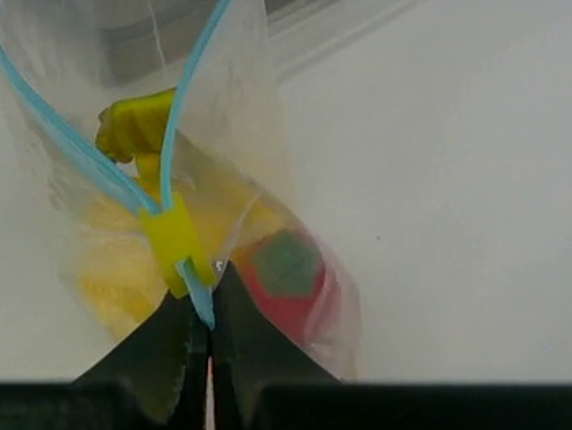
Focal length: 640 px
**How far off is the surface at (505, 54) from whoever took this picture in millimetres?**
552 mm

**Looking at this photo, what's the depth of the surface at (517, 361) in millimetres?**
422 mm

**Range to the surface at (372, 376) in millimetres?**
396 mm

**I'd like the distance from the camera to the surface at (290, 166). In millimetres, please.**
450 mm

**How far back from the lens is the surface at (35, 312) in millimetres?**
366 mm

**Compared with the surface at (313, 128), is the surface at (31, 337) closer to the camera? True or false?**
true

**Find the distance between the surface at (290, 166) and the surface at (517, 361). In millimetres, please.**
191 mm

